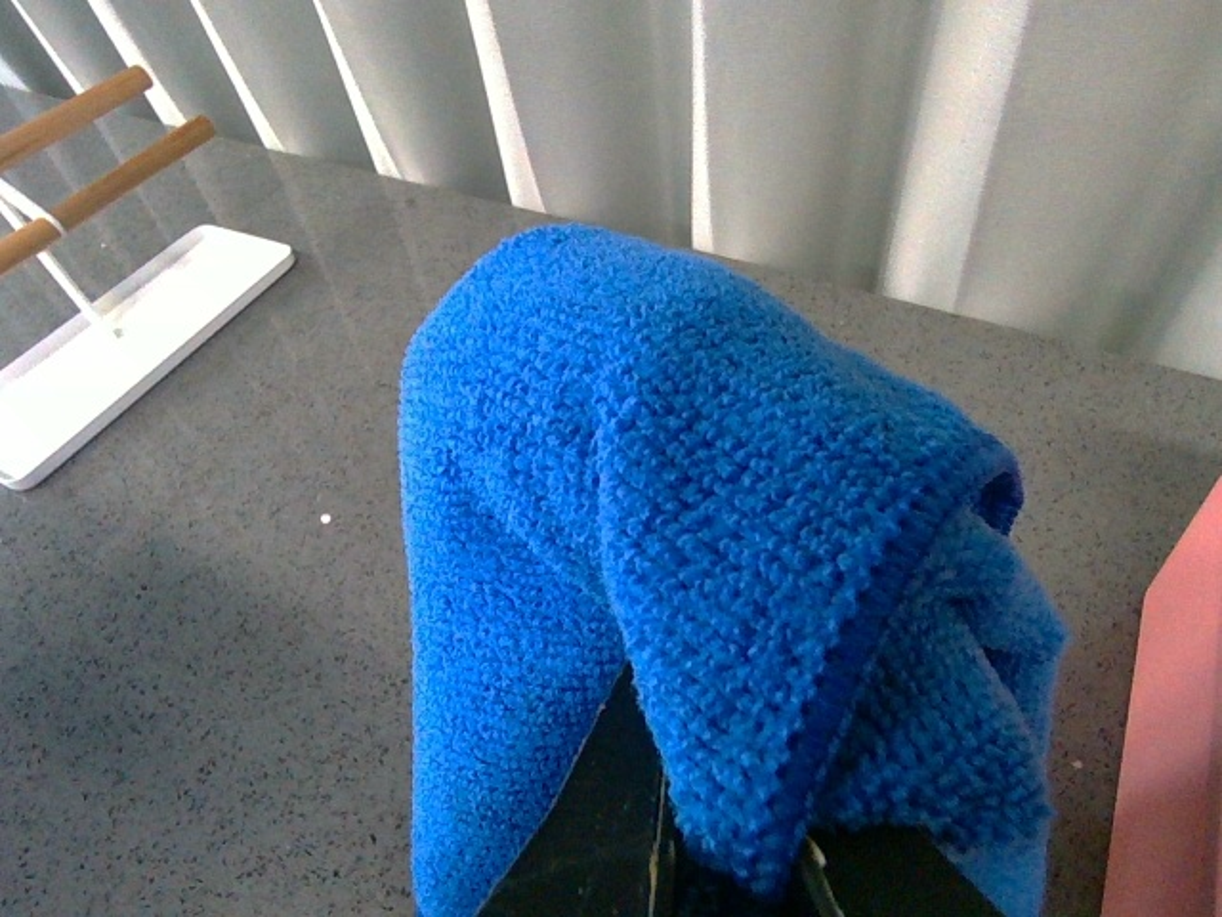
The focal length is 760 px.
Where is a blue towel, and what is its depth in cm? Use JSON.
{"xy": [659, 478], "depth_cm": 7.2}
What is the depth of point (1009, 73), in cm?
35.0
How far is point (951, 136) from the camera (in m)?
0.39
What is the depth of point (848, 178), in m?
0.48
